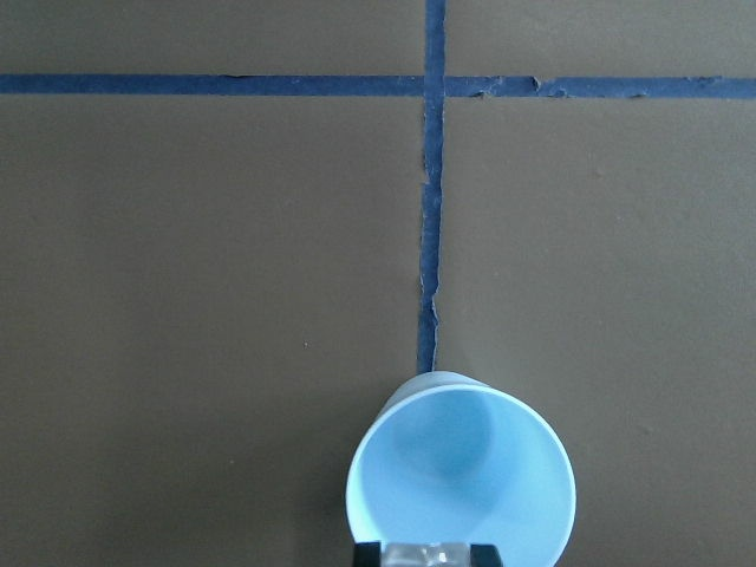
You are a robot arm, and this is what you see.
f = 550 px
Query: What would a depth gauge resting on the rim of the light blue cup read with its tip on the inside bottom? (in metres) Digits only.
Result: 0.08
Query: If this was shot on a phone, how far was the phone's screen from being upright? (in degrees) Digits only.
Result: 87
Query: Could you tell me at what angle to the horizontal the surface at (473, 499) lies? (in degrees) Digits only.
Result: 73
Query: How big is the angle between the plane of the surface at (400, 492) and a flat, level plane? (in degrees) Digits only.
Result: 78
